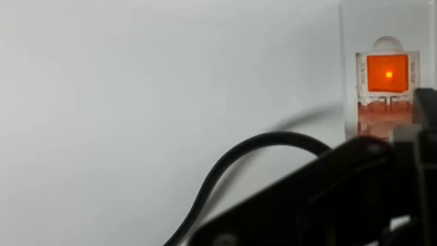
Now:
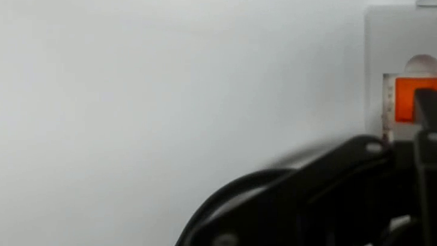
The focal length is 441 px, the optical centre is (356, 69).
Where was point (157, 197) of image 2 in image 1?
[175, 160]
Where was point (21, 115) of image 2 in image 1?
[58, 95]
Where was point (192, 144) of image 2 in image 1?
[201, 115]
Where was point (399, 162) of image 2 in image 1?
on the gripper
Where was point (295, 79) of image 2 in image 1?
[285, 58]
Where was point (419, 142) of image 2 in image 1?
on the gripper
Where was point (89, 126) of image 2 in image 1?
[115, 102]
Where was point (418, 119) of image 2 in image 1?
on the gripper
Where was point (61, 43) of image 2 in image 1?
[87, 34]
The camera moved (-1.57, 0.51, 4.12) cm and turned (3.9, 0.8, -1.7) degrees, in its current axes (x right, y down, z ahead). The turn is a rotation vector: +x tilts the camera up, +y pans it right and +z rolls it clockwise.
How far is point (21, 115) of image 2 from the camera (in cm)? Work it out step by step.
In image 1: (58, 95)
Lens distortion: small
With the camera's turn undone = (58, 95) rotated by (-3.9, -0.8, 1.7) degrees = (46, 117)
Disparity in x = 46 - 21 = 25 px
Pixels from centre = 46 - 356 = -310 px
Depth = (focal length * move right - pixels from centre * move ahead) / disparity = (441 * (-1.57) - (-310) * 4.12) / 25 = (-692.37 - (-1277.2)) / 25 = 584.83 / 25 = 23.4 cm
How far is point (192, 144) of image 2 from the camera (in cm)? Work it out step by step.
In image 1: (201, 115)
Lens distortion: small
With the camera's turn undone = (201, 115) rotated by (-3.9, -0.8, 1.7) degrees = (191, 141)
Disparity in y = 141 - 144 = -3 px, too small to triangulate
Depth by eye: about 23.8 cm
